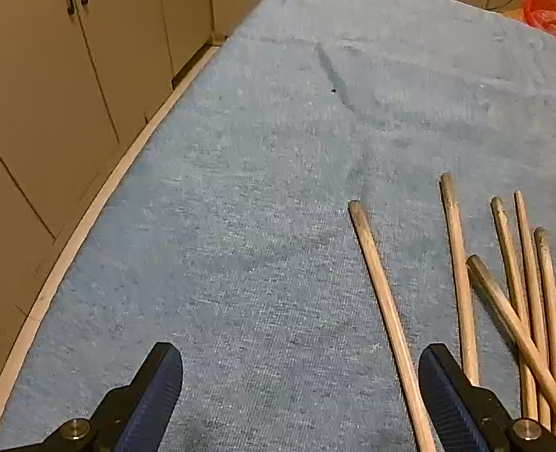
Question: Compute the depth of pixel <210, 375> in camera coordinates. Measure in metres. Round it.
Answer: around 0.17 metres

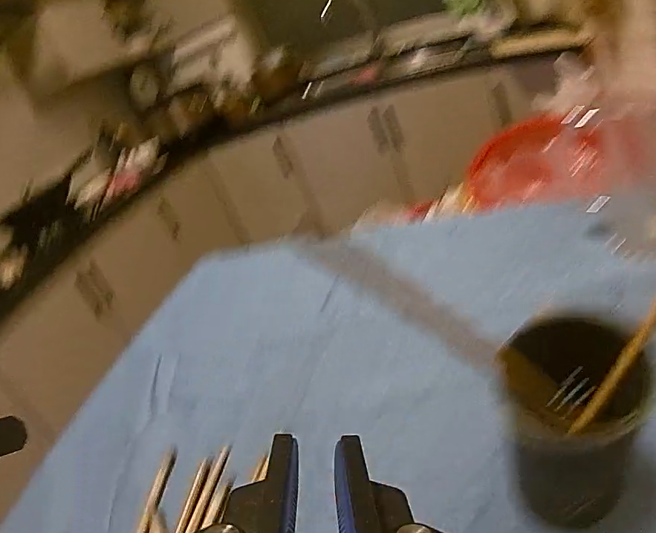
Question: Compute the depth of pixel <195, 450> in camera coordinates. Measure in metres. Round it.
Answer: around 0.37 metres

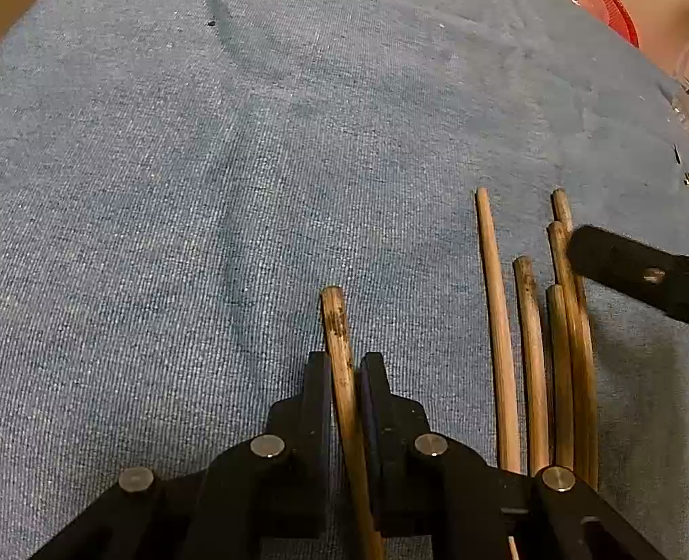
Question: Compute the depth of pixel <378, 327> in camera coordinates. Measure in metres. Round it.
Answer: around 0.14 metres

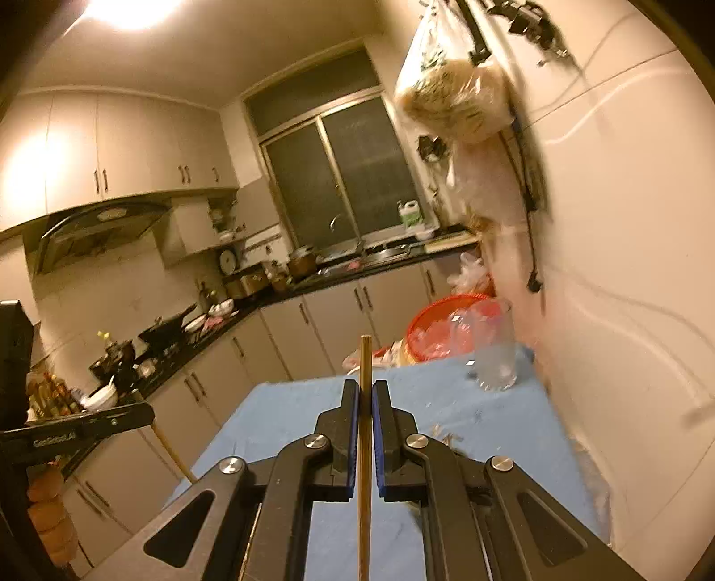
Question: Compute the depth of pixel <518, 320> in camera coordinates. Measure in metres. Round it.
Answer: around 0.89 metres

